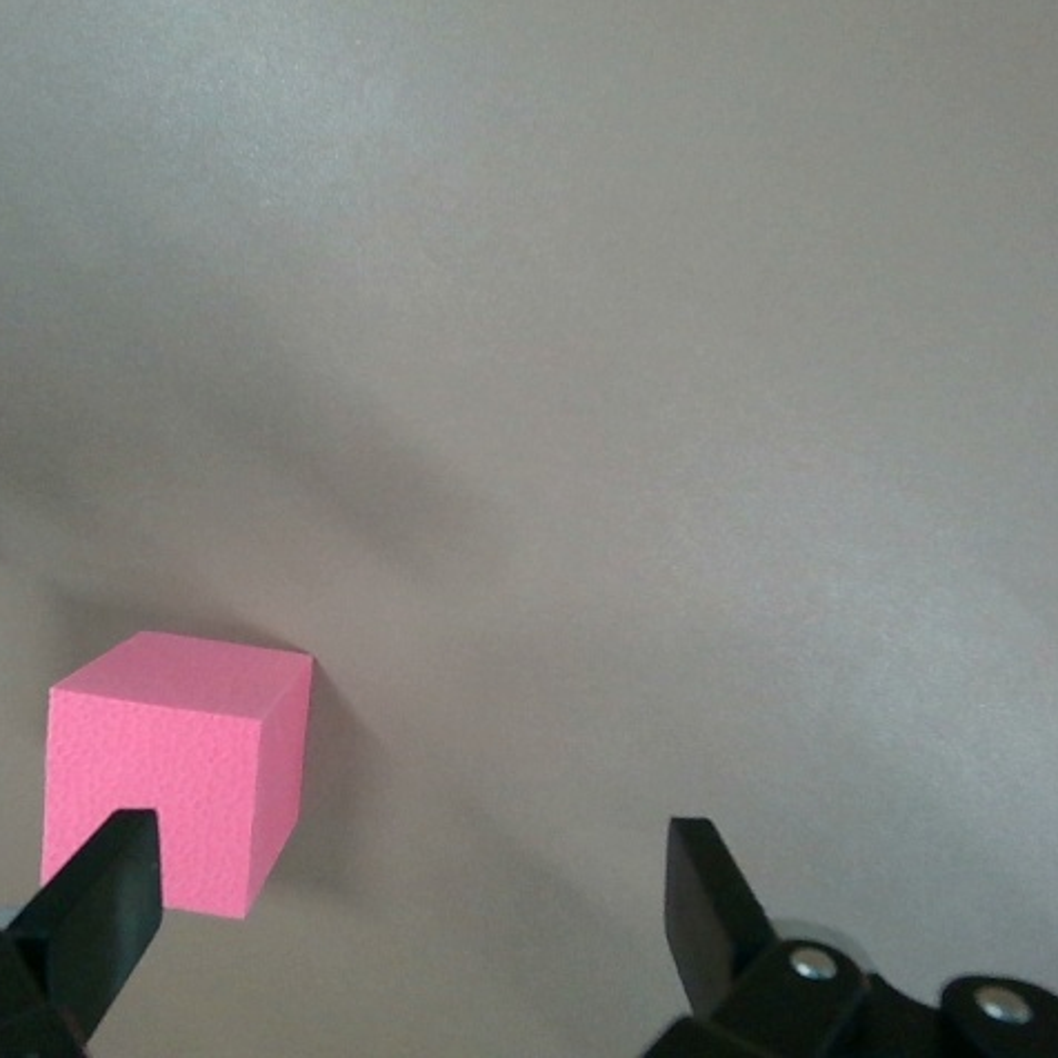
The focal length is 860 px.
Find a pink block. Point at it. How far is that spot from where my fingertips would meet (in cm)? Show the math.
Where the fingertips would meet: at (415, 859), depth ≈ 16.4 cm
Pink block: at (176, 765), depth ≈ 23.3 cm
Forward = object depth − fingertip depth = 23.3 − 16.4 = 6.9 cm
Right of the fingertips ≈ -6.9 cm
Down from the fingertips ≈ 0.1 cm
Total distance = √(forward² + right² + down²) = √(6.9² + (-6.9)² + 0.1²) = 9.8 cm
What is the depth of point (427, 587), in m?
0.28
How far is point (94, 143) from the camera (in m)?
0.27
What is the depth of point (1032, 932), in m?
0.29
